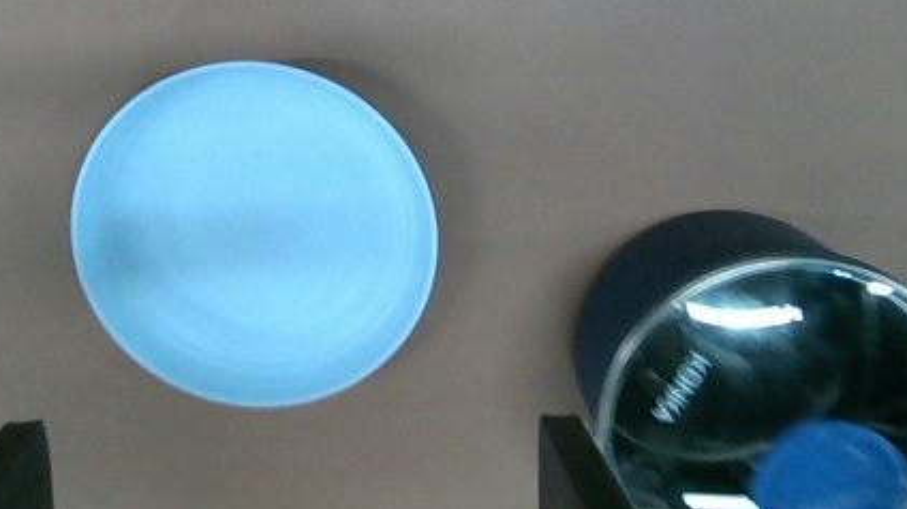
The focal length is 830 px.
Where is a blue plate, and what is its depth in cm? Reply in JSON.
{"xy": [255, 236], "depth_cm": 46.9}
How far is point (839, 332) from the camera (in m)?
0.367
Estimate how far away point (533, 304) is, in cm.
47.1
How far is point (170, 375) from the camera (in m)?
0.466
